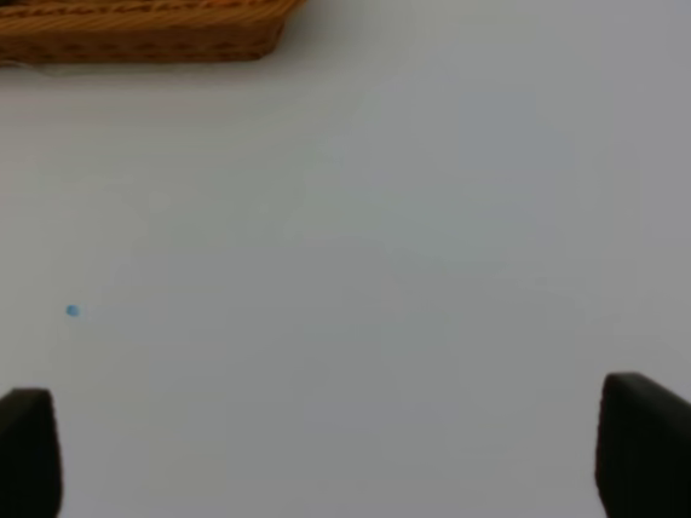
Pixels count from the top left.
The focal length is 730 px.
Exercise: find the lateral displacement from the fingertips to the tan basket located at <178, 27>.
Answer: left by 0.076 m
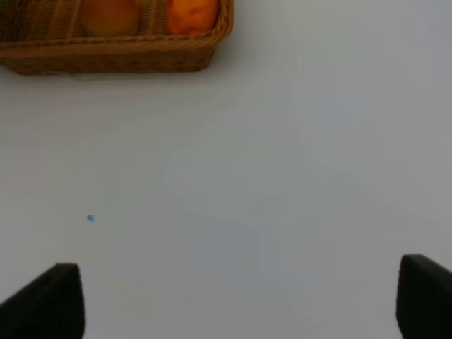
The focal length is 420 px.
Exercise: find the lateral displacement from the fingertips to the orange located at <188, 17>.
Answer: left by 0.041 m
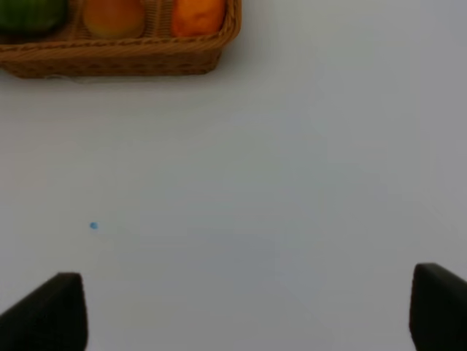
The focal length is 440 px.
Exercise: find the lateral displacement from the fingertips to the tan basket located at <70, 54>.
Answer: left by 0.160 m
